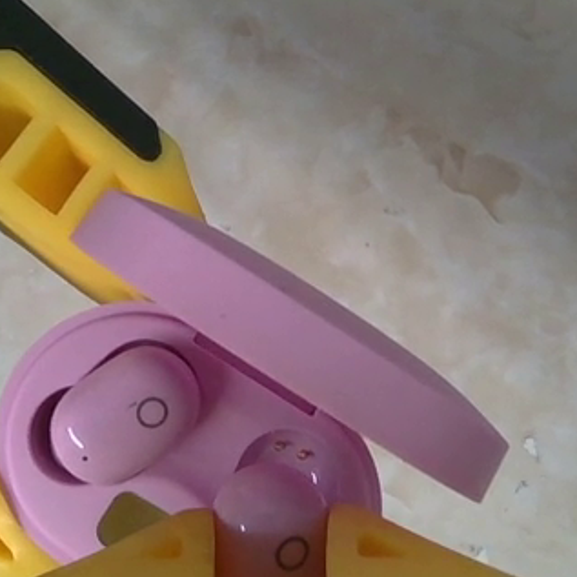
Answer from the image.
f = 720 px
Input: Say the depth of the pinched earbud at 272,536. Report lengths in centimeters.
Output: Estimated at 8.5 centimeters.
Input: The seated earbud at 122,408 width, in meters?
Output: I'd say 0.021 meters.
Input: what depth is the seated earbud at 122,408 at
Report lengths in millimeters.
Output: 95 millimeters, roughly.
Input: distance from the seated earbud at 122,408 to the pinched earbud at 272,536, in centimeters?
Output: My estimate is 2.6 centimeters.
